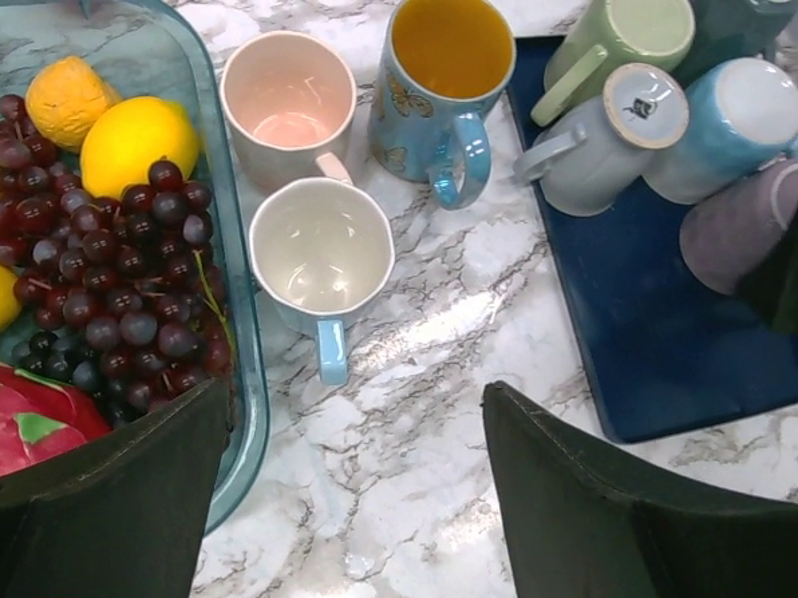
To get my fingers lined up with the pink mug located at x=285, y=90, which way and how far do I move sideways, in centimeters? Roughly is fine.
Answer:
Roughly 6 centimeters to the left.
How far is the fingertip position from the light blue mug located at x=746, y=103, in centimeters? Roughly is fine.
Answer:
roughly 41 centimeters
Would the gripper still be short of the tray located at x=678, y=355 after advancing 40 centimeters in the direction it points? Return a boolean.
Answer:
false
